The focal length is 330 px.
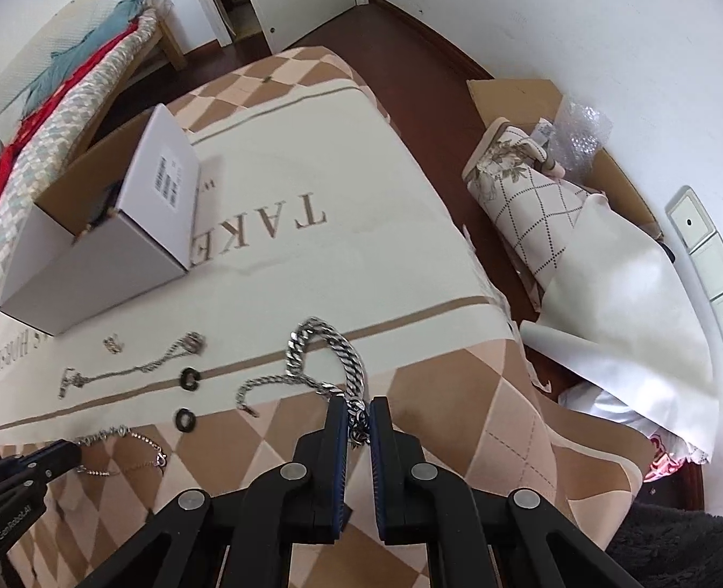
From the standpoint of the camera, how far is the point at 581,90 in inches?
19.45

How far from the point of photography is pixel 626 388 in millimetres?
344

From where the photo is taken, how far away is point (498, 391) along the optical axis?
14.2 centimetres

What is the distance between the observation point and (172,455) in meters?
0.150

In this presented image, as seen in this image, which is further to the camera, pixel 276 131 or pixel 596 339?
pixel 596 339

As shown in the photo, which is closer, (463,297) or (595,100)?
(463,297)

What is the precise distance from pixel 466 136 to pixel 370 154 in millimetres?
760

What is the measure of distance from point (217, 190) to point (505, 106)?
0.587 meters

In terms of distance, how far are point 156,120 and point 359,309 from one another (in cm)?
19.5

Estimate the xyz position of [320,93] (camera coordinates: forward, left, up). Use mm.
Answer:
(263, 36, 185)

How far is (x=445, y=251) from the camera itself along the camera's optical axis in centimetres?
17.8

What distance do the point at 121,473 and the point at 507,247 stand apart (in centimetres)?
61.5

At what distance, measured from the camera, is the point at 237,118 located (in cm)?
26.8

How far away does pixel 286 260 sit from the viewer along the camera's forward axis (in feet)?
0.621

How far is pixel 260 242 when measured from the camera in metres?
0.198

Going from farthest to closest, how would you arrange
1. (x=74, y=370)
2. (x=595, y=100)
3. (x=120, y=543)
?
1. (x=595, y=100)
2. (x=74, y=370)
3. (x=120, y=543)

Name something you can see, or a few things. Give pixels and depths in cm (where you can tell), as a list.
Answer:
- cardboard sheet (516, 99): 54.3 cm
- thick silver curb chain (325, 356)
- cloth-covered table (339, 257): 18.5 cm

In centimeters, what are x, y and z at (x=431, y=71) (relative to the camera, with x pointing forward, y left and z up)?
(100.2, -25.7, 82.4)
